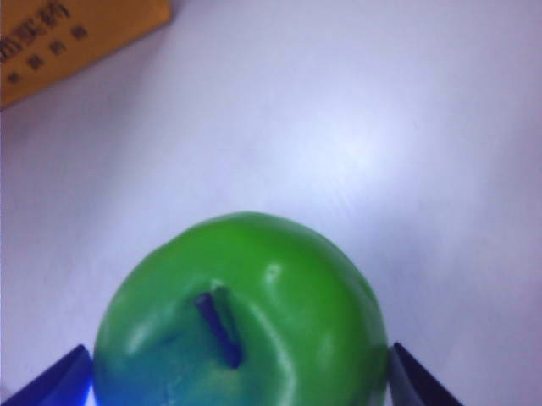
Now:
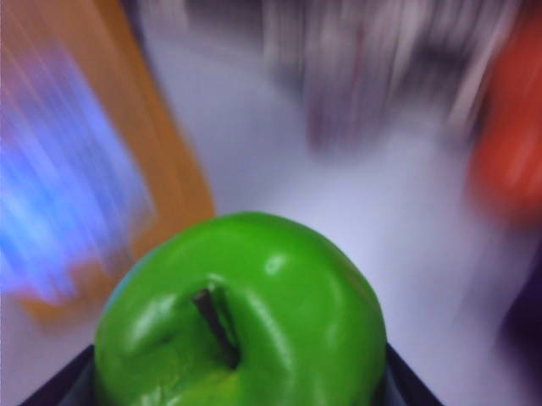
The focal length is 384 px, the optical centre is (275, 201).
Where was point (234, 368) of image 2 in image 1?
moved
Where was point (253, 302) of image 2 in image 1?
moved
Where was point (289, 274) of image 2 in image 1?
moved
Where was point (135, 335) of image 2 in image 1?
moved
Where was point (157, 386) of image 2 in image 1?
moved
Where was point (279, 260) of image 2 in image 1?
moved
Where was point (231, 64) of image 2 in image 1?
out of view
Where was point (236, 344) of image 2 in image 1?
moved
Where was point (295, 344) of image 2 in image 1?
moved
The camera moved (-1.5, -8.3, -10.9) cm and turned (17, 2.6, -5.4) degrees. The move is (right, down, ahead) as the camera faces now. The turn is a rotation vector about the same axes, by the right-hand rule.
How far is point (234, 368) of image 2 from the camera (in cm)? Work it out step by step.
Match in image 1: it moved, so can't triangulate
Depth by eye ≈ 8.5 cm
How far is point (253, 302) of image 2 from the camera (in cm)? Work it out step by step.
Match in image 1: it moved, so can't triangulate
Depth by eye ≈ 8.5 cm
